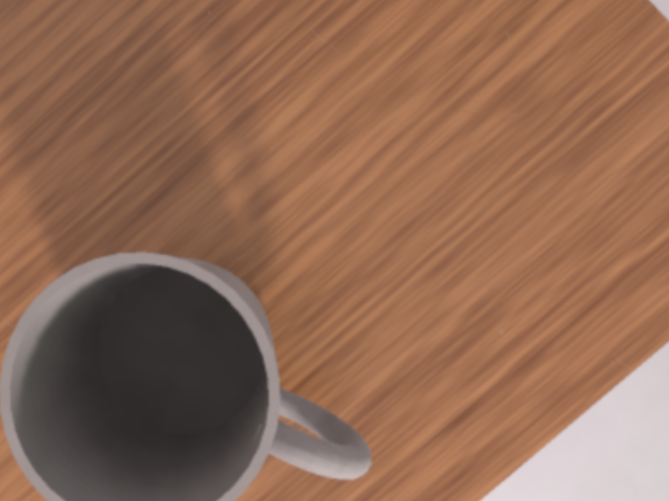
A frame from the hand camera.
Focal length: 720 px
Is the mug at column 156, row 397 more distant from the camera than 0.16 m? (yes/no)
yes

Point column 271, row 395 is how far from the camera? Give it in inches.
about 7.7 in

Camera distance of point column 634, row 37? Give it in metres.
about 0.328 m

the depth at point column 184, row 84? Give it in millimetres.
about 308 mm

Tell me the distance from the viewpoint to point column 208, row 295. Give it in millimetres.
about 303 mm

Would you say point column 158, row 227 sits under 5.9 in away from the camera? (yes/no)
no

